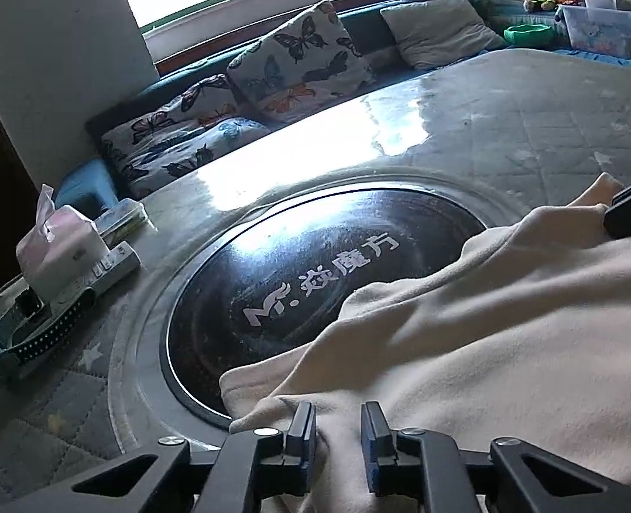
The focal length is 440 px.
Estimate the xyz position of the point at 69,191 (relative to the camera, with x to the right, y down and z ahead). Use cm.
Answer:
(-87.9, -25.5, 137.9)

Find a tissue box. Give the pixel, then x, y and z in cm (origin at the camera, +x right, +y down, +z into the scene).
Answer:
(59,248), at (-24.9, -1.4, 37.6)

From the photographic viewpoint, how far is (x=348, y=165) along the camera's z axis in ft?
1.403

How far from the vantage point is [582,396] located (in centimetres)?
13.1

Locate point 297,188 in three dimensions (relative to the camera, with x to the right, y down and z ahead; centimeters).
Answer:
(-1.7, -6.5, 42.0)

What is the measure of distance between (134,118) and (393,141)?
5.607 ft

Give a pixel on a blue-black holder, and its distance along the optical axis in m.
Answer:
(36,333), 0.318 m

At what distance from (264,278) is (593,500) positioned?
0.272m

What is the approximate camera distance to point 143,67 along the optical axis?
186.4 centimetres

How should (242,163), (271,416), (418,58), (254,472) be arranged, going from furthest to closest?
(418,58), (242,163), (271,416), (254,472)

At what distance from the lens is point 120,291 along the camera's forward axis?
0.366m

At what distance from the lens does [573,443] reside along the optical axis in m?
0.117

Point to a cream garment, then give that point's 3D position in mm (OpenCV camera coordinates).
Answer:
(539, 324), at (95, 27, 166)

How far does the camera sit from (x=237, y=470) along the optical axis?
8.1 centimetres

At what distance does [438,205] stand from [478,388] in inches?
7.61

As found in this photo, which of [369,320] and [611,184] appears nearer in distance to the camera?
[369,320]

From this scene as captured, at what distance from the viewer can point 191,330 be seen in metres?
0.290

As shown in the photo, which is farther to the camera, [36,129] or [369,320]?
[36,129]

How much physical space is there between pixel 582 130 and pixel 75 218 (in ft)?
1.724

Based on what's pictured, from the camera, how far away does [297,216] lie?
374 mm
